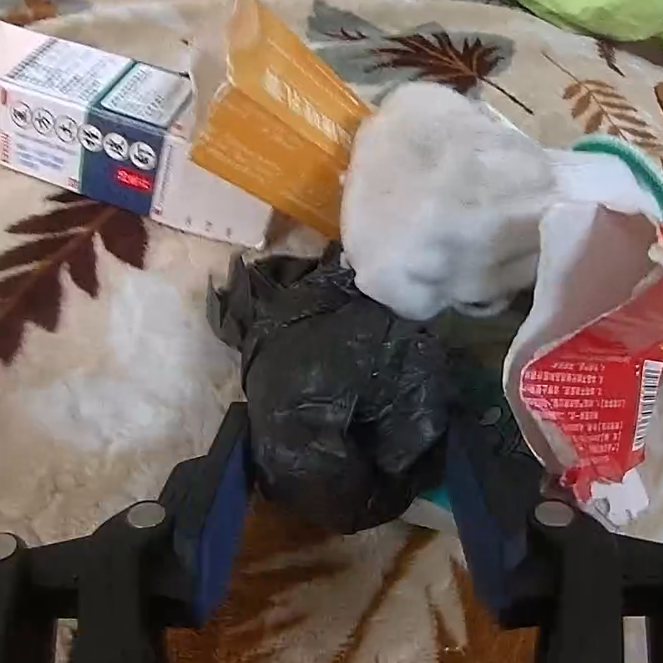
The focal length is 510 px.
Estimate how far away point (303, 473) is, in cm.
9.4
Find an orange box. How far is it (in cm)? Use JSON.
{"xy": [280, 124], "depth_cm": 12.6}
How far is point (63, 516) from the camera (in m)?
0.104
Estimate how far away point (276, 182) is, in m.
0.138
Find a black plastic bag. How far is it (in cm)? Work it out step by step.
Pixel: (345, 384)
Opposite edges: (248, 408), (444, 350)
Apparent size = √((444 - 248)² + (408 - 350)²) = 204 px
Real size ≈ 4.4 cm
Depth = focal length · real size / apparent size = 510 · 4.4 / 204 = 11.0 cm
